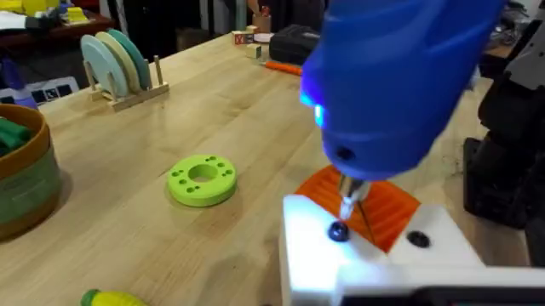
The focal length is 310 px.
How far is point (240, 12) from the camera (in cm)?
236.3
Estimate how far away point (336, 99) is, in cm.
11.1
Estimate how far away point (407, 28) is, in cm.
9.2
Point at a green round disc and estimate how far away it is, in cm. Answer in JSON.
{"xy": [203, 179], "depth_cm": 42.3}
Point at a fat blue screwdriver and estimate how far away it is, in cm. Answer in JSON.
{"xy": [400, 76], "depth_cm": 9.7}
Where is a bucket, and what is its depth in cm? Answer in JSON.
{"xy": [25, 184], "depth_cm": 31.4}
